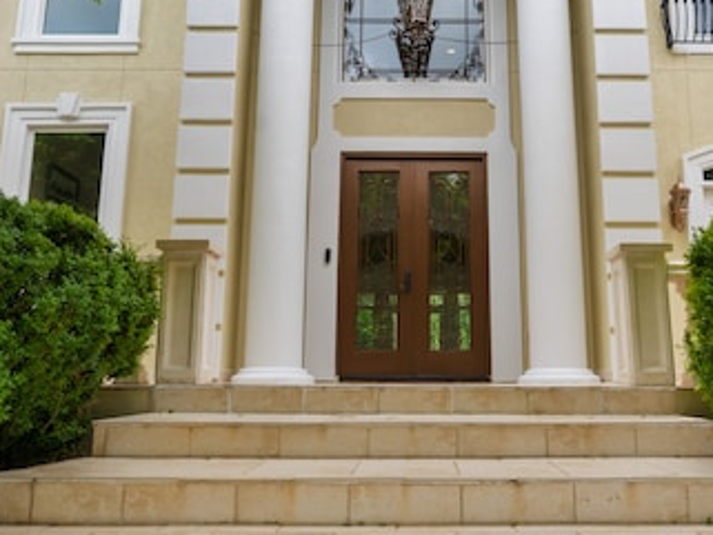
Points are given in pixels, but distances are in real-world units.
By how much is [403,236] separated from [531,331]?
205 centimetres

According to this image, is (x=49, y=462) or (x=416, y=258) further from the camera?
(x=416, y=258)

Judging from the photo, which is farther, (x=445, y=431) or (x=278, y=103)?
(x=278, y=103)

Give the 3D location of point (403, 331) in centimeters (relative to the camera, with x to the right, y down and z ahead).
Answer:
(54, 70, 692)

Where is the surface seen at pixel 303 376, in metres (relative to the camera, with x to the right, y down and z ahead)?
(-0.42, 0.91, 5.42)

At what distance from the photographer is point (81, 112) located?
23.1 ft

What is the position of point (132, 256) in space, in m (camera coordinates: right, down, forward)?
(-1.47, -0.07, 4.43)

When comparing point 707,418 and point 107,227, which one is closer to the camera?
point 707,418

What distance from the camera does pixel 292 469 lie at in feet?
11.4

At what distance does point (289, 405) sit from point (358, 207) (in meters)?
3.06

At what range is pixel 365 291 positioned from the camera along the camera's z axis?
7024 millimetres

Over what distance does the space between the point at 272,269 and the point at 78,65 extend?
3.49 m

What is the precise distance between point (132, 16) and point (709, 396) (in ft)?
21.8

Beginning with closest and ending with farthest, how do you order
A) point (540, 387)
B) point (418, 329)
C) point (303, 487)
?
1. point (303, 487)
2. point (540, 387)
3. point (418, 329)

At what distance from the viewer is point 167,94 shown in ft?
22.9

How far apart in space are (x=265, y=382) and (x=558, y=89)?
3679 mm

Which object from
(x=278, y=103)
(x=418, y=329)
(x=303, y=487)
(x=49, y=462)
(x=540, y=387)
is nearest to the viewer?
(x=303, y=487)

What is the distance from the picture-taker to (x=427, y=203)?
710 centimetres

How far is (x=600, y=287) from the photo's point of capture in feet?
19.4

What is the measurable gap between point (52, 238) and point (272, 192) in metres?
2.12

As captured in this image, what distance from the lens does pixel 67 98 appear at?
23.1 feet

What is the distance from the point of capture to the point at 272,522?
10.2 ft

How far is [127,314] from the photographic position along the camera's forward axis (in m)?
4.25
